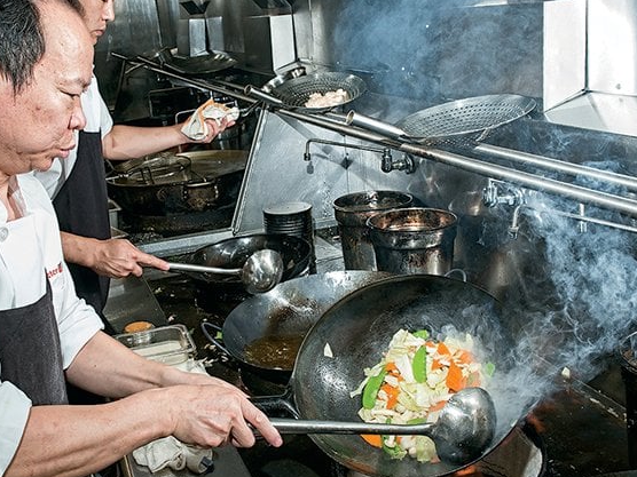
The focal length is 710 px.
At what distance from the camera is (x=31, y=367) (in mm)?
1694

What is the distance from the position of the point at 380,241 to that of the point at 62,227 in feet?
5.08

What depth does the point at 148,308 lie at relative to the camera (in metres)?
3.32

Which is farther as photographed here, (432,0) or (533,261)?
(432,0)

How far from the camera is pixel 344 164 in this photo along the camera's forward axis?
411cm

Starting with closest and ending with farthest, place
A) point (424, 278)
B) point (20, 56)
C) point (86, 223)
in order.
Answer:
point (20, 56) < point (424, 278) < point (86, 223)

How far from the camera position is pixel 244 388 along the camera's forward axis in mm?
2515

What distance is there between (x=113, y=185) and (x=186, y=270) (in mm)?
1624

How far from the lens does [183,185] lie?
13.7 feet

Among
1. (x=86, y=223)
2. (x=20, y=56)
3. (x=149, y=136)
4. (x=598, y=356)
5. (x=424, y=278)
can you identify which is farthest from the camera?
(x=149, y=136)

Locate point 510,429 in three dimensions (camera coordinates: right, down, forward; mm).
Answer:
(450, 452, 1726)

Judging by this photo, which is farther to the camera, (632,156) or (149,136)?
(149,136)

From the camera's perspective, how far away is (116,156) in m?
3.94

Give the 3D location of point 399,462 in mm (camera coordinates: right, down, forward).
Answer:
(205, 578, 1858)

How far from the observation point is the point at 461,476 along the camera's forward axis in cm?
211

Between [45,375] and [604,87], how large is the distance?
7.01 feet

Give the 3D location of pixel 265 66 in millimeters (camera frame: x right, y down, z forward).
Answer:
(-447, -1424, 5913)

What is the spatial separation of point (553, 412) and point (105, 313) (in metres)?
2.06

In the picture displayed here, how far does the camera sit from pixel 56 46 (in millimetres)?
1461

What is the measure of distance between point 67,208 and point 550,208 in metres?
2.09

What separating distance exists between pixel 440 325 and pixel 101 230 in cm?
184

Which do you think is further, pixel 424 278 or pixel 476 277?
pixel 476 277

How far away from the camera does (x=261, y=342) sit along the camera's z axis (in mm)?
2659
